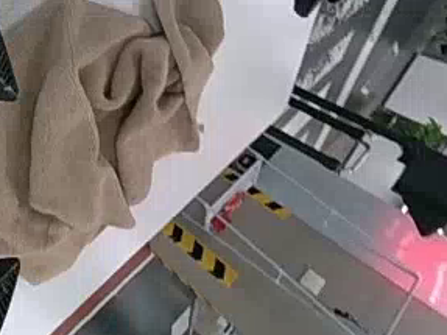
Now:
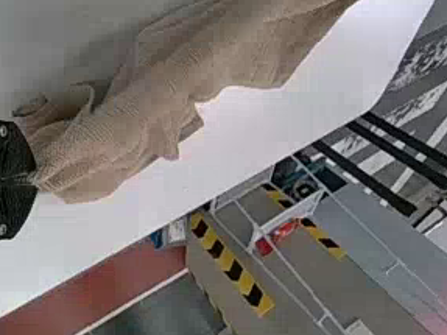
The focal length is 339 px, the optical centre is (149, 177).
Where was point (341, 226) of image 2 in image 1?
[281, 189]
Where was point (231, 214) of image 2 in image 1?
hidden
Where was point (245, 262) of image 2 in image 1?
[204, 240]
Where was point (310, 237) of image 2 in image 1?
[258, 204]
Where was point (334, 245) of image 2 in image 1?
[278, 206]
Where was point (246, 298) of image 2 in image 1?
[212, 273]
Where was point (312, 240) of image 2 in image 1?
[260, 206]
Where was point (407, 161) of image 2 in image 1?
[323, 118]
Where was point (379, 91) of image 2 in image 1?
[285, 99]
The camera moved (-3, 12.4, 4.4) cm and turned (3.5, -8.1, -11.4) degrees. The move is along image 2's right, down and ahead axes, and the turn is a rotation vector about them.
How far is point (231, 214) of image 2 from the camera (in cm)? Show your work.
Match in image 1: hidden, so can't triangulate
Depth ≈ 241.1 cm
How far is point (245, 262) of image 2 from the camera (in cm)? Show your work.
Match in image 1: (204, 240)
Lens distortion: small
With the camera's turn undone = (204, 240) rotated by (-3.5, 8.1, 11.4) degrees = (239, 279)
Shift in y = 279 - 262 = 17 px
Pixels from centre = 279 - 177 = 102 px
Depth = (focal length * move down - pixels from centre * move ahead) / shift = (339 * 12.4 - 102 * 4.4) / 17 = (4203.6 - 448.8) / 17 = 3754.8 / 17 = 220.9 cm
